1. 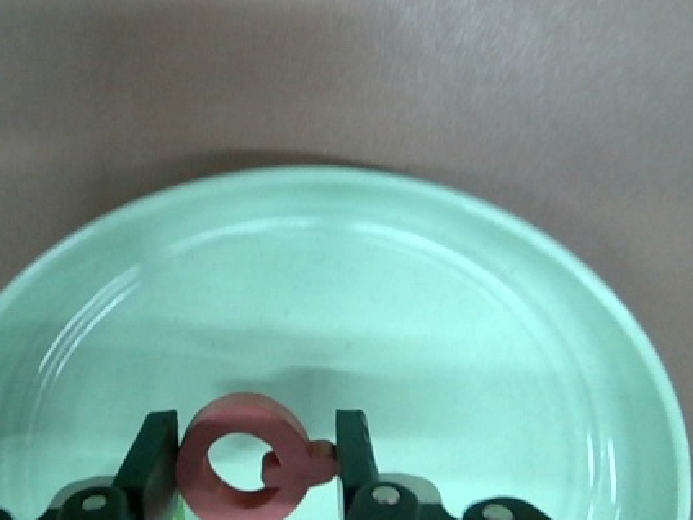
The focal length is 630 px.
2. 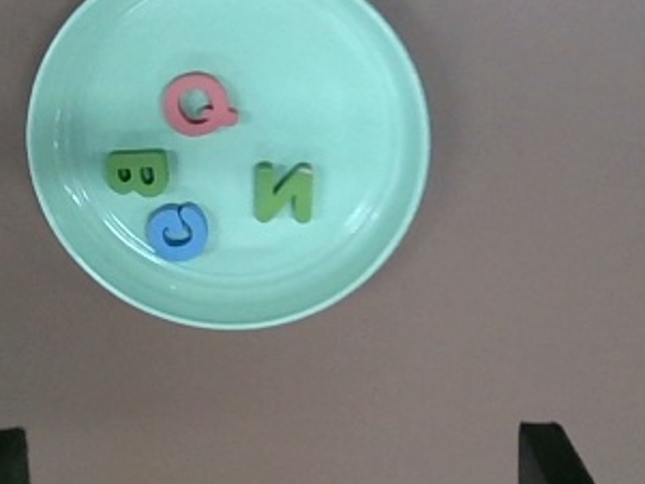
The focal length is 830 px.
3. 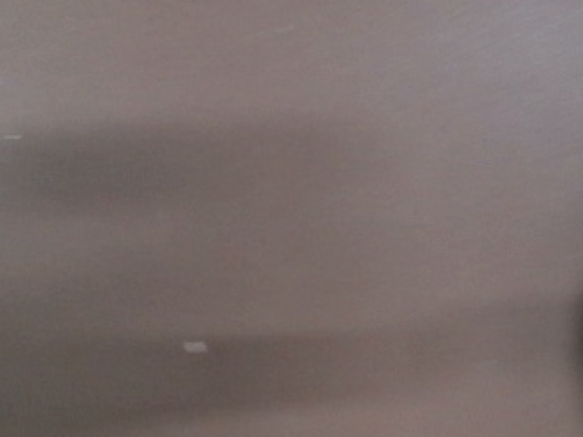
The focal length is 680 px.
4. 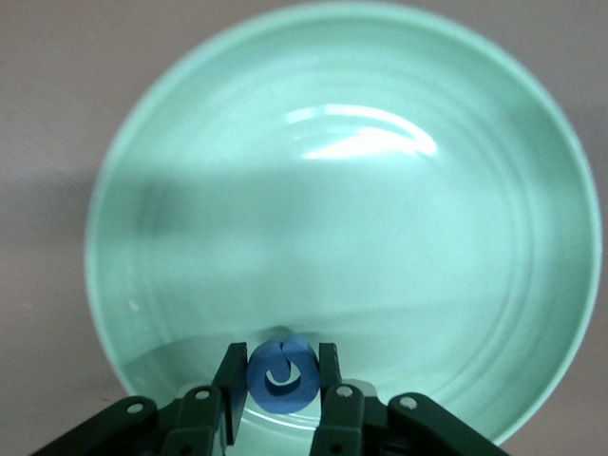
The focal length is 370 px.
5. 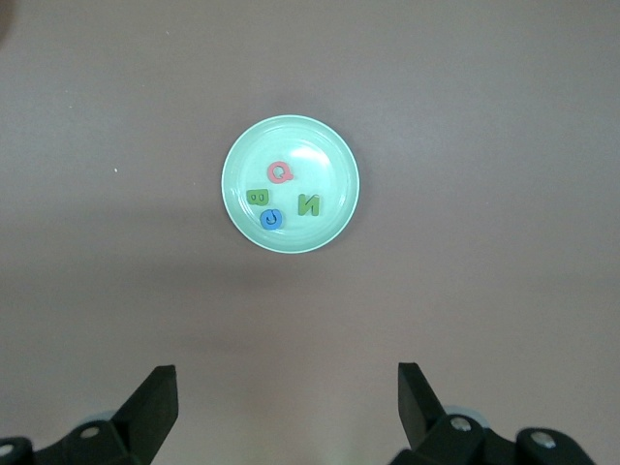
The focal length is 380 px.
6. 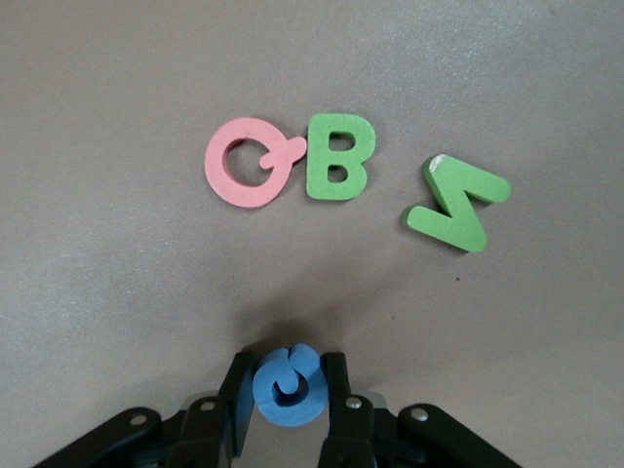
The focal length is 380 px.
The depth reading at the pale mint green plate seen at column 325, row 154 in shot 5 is 54.8 centimeters.
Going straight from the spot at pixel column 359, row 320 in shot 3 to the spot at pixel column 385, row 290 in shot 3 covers 1.6 centimeters.
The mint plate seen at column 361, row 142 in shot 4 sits 15.1 centimeters from the camera.
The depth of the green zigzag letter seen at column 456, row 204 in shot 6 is 14.0 centimeters.
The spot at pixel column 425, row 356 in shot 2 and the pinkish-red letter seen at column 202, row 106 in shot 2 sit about 19.1 centimeters from each other.
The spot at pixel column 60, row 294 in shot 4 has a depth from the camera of 16.6 centimeters.
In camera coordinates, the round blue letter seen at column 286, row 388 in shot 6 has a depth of 14.9 centimeters.
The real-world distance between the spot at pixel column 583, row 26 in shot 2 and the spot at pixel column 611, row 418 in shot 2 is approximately 23.6 centimeters.
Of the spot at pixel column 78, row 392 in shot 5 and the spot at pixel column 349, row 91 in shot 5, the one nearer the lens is the spot at pixel column 349, row 91 in shot 5.
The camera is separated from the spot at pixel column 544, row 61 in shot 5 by 52.4 centimeters.
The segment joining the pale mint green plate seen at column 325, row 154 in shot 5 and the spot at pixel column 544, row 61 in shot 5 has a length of 33.5 centimeters.
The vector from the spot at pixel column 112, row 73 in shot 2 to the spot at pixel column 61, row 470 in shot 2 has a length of 24.4 centimeters.
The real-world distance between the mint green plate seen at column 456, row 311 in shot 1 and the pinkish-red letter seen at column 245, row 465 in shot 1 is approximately 7.3 centimeters.
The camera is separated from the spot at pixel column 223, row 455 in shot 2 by 50.7 centimeters.
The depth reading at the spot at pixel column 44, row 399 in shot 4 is 17.5 centimeters.
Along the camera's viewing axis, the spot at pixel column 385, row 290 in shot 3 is 27.1 centimeters out.
